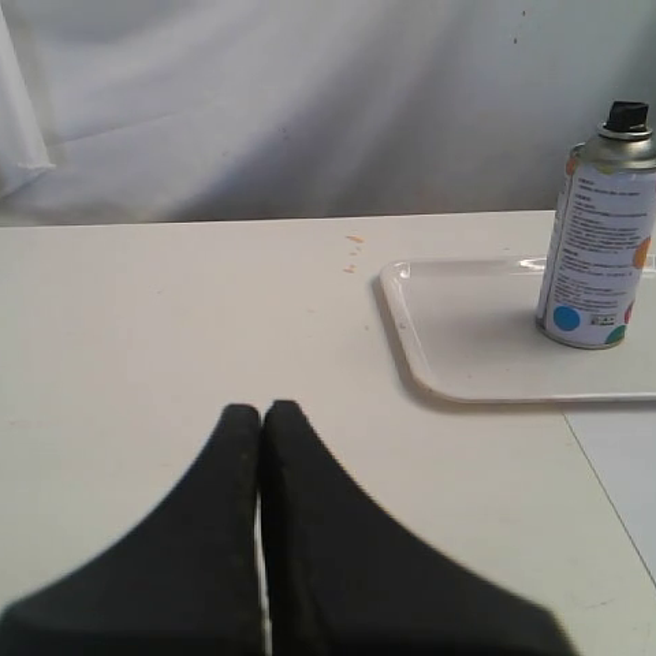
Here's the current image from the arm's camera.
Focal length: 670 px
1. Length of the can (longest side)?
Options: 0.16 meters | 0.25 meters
0.16 meters
